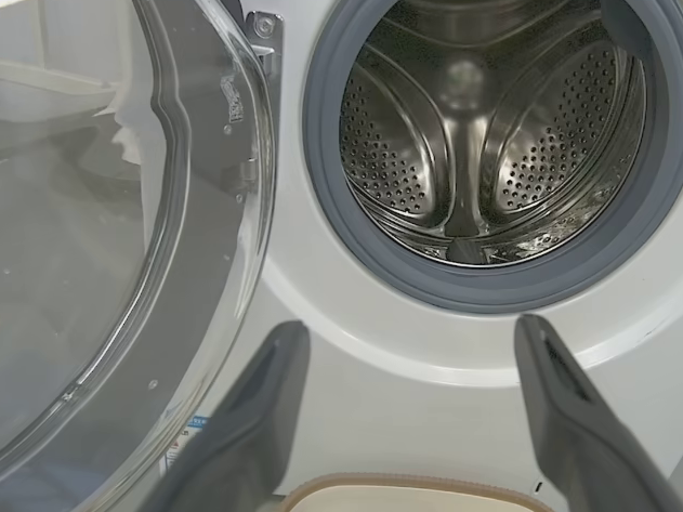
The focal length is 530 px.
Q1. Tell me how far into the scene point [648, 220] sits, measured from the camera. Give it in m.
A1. about 0.446 m

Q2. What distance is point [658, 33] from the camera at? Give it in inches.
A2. about 14.5 in

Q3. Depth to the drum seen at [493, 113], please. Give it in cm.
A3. about 71.7 cm

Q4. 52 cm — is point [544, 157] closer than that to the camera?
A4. nope

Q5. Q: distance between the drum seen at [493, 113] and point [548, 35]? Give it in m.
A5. about 0.121 m

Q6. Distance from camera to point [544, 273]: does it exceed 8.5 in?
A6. yep

